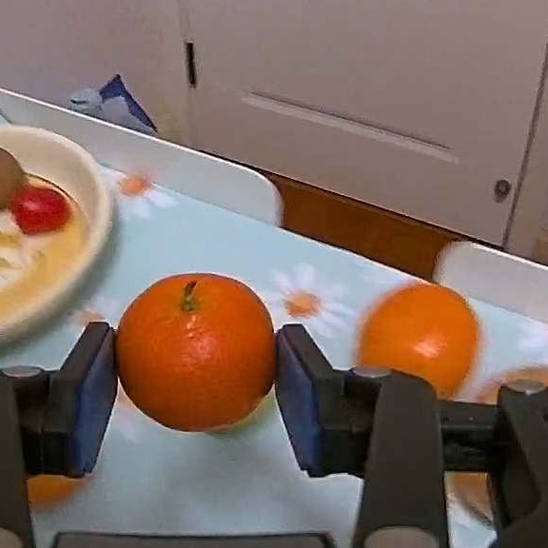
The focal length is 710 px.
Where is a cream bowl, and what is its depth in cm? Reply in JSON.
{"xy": [46, 156], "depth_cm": 47.4}
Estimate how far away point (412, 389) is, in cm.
9.1
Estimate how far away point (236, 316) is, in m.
0.132
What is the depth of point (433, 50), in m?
1.253
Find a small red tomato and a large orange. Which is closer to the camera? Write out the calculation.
Small red tomato: pixel (40, 207), depth ≈ 42.9 cm
Large orange: pixel (193, 341), depth ≈ 12.8 cm
Compare the depths: 12.8 < 42.9
Closer: large orange
